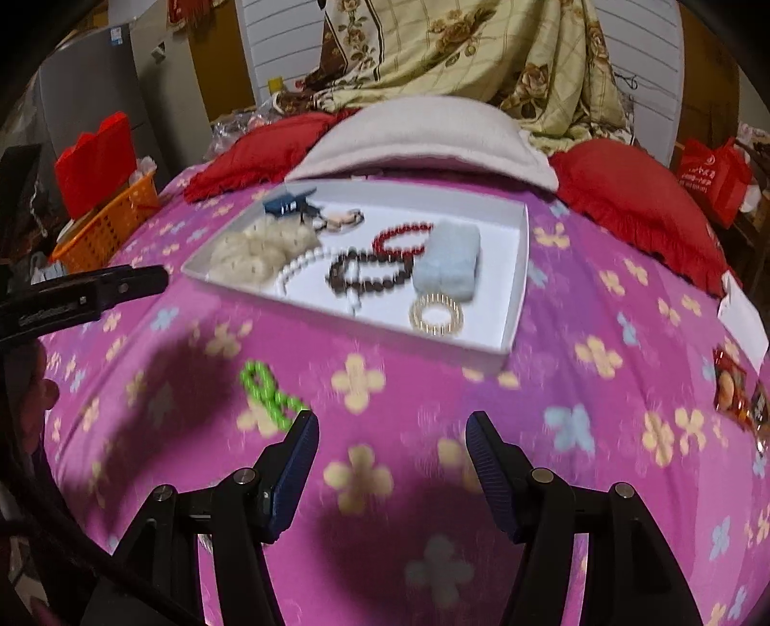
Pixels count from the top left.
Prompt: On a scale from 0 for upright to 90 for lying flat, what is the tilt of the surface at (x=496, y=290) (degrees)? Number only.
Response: 90

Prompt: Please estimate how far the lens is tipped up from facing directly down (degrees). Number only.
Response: 43

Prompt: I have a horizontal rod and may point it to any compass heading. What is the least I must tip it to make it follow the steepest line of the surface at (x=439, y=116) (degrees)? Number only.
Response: 18

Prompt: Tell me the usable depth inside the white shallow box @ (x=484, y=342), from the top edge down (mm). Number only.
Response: 29

